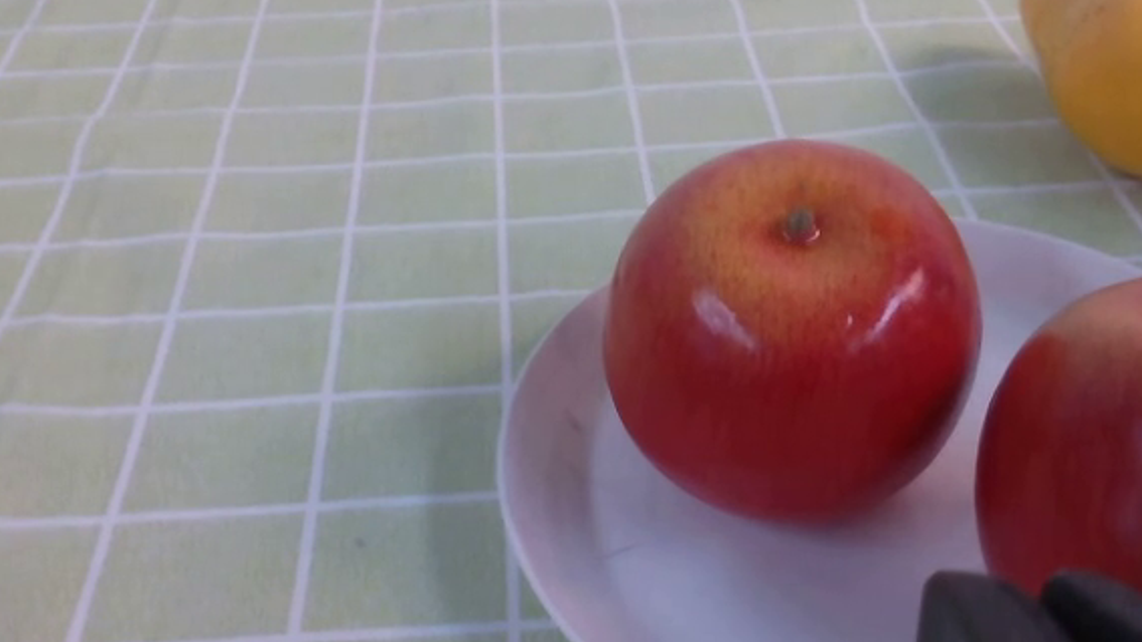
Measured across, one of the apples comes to 75 mm.
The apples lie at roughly 232 mm from the camera.
